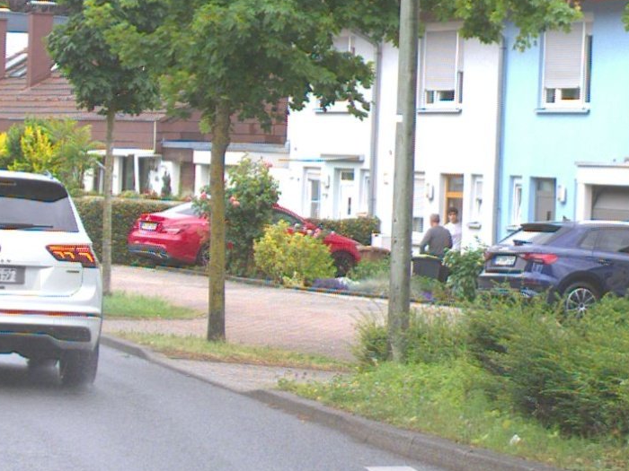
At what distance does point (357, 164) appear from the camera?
60.8m

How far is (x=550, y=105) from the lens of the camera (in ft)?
173

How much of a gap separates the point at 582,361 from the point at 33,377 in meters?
8.41

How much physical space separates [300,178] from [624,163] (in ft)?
51.2

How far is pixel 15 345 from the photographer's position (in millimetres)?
22515

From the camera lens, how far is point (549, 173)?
52578 millimetres

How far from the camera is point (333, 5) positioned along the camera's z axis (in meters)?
30.8

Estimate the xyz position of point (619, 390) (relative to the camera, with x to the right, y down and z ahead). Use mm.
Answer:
(1594, 808, 16117)

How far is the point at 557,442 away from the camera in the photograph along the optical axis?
651 inches

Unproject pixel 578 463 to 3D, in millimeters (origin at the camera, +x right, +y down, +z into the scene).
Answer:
(1340, 1152, 15670)

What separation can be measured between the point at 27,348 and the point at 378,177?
3785 centimetres

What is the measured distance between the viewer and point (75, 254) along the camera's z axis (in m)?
22.5

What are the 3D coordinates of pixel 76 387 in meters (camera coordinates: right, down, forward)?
(-1.77, 1.13, 22.93)

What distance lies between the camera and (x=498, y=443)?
55.1 ft

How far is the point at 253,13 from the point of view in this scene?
29.8 meters
